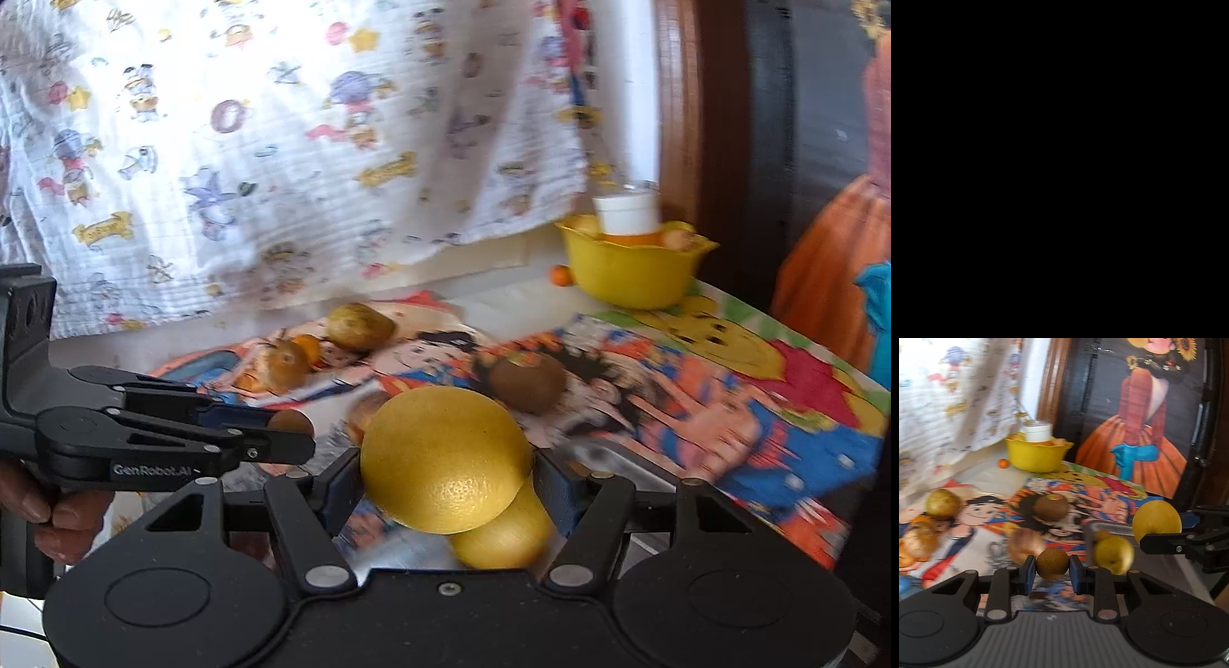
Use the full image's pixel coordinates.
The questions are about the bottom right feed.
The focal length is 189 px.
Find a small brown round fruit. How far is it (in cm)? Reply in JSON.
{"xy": [1051, 562], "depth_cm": 14.2}
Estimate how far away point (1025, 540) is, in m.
0.22
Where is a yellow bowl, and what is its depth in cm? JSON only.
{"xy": [1036, 455], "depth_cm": 51.1}
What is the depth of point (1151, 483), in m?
0.92
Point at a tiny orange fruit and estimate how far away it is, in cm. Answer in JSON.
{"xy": [1003, 463], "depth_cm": 56.2}
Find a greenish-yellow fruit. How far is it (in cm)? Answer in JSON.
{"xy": [942, 502], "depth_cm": 26.3}
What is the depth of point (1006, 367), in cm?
38.8
